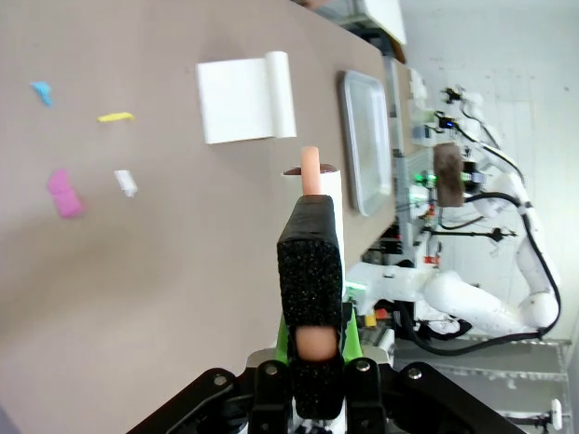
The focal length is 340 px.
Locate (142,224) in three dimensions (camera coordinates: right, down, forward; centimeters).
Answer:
(-15.5, 0.8, 33.4)

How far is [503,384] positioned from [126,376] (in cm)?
394.2

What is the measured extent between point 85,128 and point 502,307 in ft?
3.574

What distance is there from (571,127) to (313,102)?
3471mm

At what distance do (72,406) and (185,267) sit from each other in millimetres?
209

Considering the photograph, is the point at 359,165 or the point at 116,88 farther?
the point at 359,165

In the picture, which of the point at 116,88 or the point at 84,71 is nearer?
the point at 84,71

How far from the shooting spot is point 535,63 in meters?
2.537

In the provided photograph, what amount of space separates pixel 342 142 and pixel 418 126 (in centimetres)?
166.5

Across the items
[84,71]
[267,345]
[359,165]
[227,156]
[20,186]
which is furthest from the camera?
[359,165]

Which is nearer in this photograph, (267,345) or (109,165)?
(109,165)

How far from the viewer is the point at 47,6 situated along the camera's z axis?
0.211 metres

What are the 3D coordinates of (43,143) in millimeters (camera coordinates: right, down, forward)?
(-215, -64, 236)

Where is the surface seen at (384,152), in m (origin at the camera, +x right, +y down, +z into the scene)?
(0.295, -0.201, 1.010)

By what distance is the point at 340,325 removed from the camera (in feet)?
0.337

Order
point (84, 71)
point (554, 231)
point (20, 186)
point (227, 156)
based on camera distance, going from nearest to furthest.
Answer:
point (20, 186) → point (84, 71) → point (227, 156) → point (554, 231)

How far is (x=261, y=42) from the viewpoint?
1.616 feet

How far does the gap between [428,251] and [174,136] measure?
2432 millimetres

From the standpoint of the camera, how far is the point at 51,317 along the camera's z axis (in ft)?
0.800

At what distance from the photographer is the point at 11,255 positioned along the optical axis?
0.213 metres

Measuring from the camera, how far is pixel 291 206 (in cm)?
58.0

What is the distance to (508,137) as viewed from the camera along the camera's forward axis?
295.7 centimetres

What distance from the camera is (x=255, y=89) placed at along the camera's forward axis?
1.317ft
